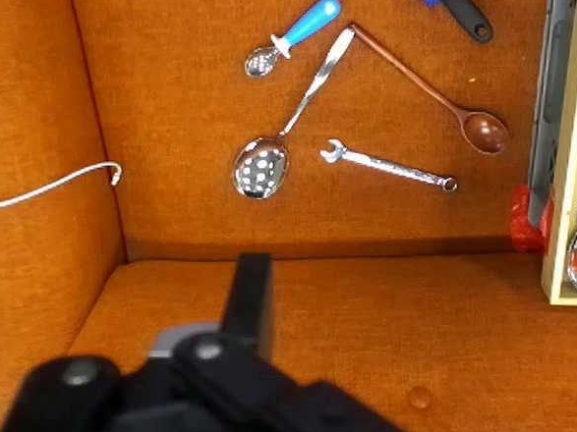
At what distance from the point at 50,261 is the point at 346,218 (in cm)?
33.5

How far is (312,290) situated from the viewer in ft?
2.634

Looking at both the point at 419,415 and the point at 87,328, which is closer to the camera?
the point at 419,415

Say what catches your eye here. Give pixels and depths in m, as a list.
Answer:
- wooden cutlery tray (561, 230): 0.665 m

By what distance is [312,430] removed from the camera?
90 millimetres

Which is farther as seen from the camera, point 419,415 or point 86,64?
point 86,64

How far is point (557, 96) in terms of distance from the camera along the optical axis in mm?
734

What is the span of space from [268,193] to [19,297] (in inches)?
11.87

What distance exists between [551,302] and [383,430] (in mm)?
679

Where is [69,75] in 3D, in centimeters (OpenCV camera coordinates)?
(-24.0, -15.6, 81.2)

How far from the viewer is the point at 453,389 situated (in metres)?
0.664

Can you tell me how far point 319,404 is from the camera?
0.095m

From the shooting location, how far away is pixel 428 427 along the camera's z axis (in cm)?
63.7

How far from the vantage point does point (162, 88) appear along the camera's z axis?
813 mm

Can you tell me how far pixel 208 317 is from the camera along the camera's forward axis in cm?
79.9

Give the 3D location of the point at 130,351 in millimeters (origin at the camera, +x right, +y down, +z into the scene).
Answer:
(-165, 142, 780)

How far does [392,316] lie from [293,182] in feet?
0.642
